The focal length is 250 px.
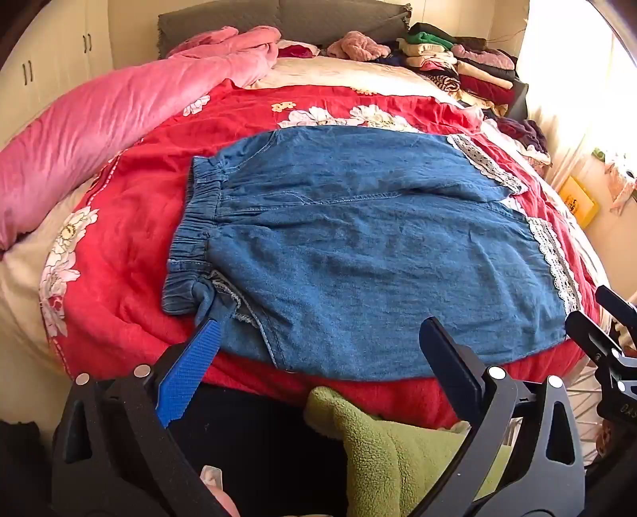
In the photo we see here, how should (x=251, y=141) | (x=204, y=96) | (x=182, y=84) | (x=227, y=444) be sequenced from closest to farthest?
(x=227, y=444) < (x=251, y=141) < (x=182, y=84) < (x=204, y=96)

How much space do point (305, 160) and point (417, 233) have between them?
0.526ft

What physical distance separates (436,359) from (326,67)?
1.334 metres

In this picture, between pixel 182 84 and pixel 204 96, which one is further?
pixel 204 96

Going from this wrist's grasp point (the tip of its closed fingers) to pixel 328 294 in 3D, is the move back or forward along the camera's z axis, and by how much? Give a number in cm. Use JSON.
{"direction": "forward", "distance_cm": 5.9}

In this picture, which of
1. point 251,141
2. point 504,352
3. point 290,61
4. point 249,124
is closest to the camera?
point 504,352

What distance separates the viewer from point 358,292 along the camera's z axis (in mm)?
193

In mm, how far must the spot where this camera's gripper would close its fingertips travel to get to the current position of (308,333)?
34

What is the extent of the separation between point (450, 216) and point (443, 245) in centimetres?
4.7

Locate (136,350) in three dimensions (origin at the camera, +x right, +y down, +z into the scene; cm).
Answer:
(-13.5, 7.2, 13.4)

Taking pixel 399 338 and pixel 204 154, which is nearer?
pixel 399 338

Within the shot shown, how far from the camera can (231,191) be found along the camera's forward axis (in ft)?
0.821

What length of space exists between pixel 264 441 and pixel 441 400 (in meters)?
0.144

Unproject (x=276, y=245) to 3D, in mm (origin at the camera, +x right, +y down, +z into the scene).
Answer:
(-36, -7, 209)

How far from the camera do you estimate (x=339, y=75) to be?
2.749ft

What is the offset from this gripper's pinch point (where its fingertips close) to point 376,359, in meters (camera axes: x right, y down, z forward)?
(0.042, 0.041, 0.031)

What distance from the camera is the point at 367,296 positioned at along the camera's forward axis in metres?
0.192

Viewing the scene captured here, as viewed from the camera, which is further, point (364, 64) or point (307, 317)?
point (364, 64)

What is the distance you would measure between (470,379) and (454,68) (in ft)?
6.497

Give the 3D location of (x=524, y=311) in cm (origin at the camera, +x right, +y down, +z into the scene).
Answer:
(22.1, 6.3, 18.7)

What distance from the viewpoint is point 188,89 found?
438 millimetres

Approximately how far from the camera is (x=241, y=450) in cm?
11.2

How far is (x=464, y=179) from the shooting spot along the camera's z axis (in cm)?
29.3

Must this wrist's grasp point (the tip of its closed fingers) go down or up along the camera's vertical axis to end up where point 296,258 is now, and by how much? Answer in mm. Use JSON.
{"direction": "up", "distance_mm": 30}

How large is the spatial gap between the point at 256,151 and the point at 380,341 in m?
0.274

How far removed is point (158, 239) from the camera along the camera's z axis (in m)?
0.211

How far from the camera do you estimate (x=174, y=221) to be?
0.228 m
